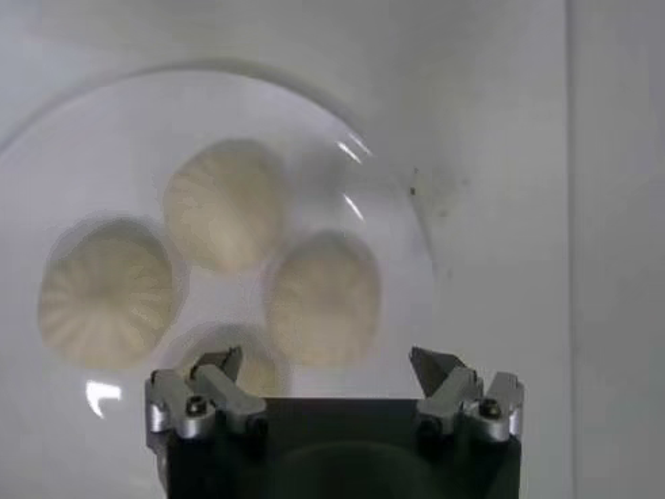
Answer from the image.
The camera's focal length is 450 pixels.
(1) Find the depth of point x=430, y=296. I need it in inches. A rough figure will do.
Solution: 13 inches
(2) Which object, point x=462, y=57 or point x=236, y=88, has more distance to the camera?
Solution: Point x=462, y=57
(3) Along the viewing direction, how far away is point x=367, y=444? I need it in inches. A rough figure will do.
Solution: 6 inches
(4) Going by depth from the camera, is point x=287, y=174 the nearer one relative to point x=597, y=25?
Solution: Yep
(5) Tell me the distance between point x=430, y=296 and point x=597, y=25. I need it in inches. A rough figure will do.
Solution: 12 inches
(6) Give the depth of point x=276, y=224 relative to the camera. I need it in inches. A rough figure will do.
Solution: 13 inches
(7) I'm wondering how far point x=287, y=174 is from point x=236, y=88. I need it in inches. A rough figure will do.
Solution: 3 inches
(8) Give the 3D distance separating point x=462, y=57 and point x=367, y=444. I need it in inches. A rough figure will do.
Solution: 14 inches
